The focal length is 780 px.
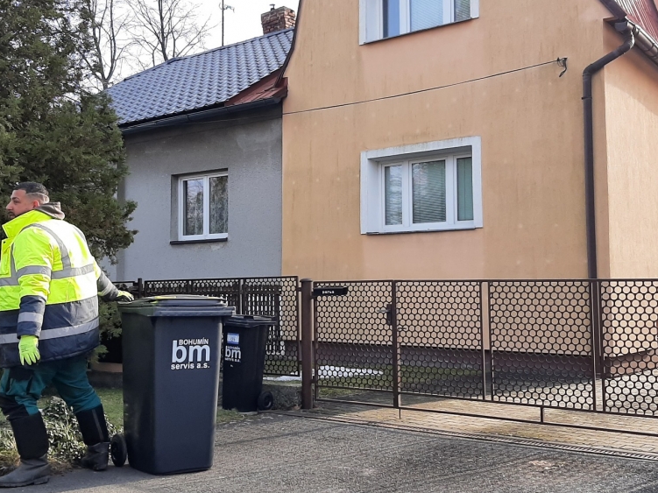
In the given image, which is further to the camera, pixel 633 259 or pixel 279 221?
pixel 279 221

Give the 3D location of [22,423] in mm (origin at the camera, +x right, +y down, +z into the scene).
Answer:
(-1914, 1104, 4842)

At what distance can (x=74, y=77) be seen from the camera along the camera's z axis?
344 inches

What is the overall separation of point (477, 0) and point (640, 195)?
323 centimetres

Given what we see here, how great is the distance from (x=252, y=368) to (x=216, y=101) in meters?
6.02

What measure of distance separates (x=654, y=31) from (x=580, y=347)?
7319mm

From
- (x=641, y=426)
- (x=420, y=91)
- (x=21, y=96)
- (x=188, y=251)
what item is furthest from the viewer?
(x=188, y=251)

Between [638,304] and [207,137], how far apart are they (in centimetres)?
823

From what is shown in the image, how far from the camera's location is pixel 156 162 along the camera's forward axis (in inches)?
521

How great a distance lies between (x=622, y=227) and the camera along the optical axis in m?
9.34

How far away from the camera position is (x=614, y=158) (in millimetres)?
9209

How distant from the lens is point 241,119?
12.2 meters

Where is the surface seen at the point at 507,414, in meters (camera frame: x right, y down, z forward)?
(1.61, 1.52, 7.14)

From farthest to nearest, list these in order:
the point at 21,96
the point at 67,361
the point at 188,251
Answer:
the point at 188,251, the point at 21,96, the point at 67,361

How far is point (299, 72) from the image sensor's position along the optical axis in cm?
1161

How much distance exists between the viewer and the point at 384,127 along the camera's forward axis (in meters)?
10.6

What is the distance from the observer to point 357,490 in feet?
15.6

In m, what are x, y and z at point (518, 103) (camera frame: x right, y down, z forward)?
(2.29, -1.73, 9.52)

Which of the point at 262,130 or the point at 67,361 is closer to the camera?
the point at 67,361

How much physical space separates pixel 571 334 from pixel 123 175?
5165mm

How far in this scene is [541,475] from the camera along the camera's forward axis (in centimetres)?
512

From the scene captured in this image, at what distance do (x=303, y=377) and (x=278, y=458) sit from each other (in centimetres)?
202

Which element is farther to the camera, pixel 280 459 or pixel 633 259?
pixel 633 259
